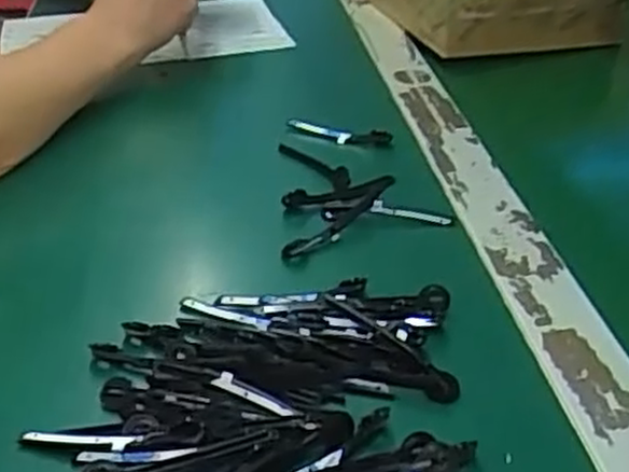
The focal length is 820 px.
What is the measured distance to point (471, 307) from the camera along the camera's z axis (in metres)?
0.392

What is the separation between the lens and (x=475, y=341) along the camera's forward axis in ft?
1.226

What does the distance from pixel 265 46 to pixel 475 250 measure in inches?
12.87

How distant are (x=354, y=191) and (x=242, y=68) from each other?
246mm

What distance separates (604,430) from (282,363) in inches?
5.21

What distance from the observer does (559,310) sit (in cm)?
39.3

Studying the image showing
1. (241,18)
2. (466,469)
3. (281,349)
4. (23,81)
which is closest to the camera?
(466,469)

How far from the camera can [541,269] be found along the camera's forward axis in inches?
16.60

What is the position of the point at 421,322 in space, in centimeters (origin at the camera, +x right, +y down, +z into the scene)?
(4.9, 3.9, 37.5)

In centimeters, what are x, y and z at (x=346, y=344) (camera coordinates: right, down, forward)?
(1.4, 4.8, 36.1)

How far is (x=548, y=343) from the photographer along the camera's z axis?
0.374 metres

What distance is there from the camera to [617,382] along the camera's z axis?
35.3 cm

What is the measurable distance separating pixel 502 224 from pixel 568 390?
12.5 centimetres

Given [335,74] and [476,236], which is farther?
[335,74]

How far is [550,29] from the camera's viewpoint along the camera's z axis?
66.6 centimetres

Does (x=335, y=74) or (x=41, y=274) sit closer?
(x=41, y=274)

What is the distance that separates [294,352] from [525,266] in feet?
0.463

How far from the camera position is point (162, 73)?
64.5 cm

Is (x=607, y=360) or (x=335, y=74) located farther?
(x=335, y=74)

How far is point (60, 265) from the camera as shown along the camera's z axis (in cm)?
52.0

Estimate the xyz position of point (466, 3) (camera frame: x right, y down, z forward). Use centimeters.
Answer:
(11.7, -17.9, 63.6)

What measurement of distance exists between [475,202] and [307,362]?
0.174m

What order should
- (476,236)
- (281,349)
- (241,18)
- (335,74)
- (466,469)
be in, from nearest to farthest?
1. (466,469)
2. (281,349)
3. (476,236)
4. (335,74)
5. (241,18)
